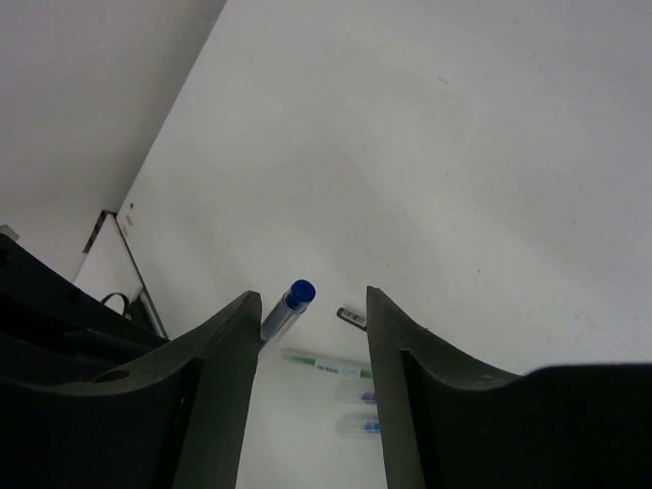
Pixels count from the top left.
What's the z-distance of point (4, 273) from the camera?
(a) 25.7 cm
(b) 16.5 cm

(b)

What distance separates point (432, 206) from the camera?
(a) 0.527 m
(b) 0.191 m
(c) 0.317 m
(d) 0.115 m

(c)

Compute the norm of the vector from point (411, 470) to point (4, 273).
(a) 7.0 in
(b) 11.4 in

(a)

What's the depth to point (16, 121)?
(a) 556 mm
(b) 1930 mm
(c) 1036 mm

(a)

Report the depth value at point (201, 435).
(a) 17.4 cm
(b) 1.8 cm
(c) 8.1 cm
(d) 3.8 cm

(c)

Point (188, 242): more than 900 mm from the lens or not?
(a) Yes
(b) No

(b)

